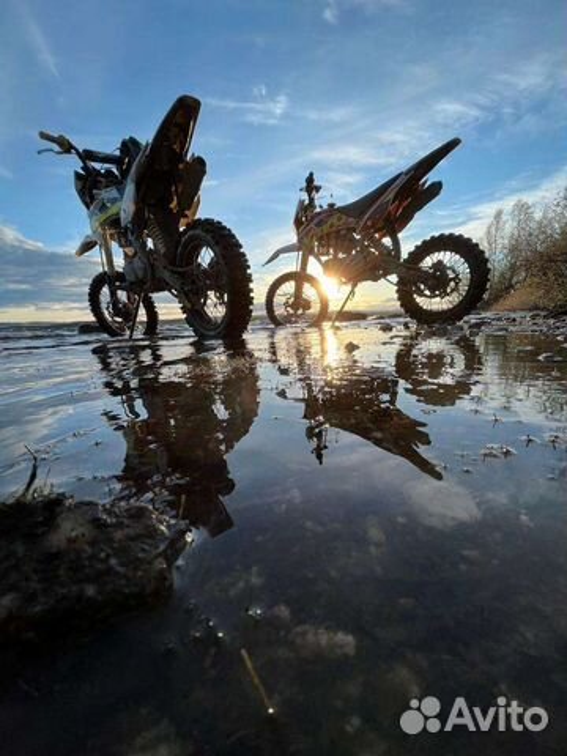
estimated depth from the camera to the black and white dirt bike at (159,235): 278 centimetres.
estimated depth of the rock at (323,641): 53 centimetres.
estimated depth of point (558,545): 63 centimetres.
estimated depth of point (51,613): 56 centimetres.
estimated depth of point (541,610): 55 centimetres.
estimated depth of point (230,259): 237 centimetres.
